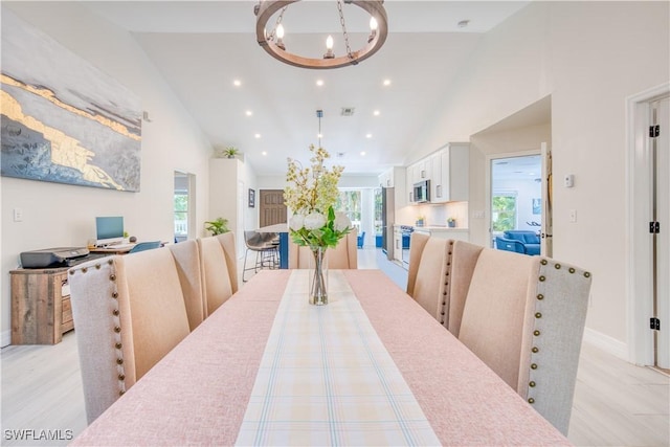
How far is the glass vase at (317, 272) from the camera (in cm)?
138.9
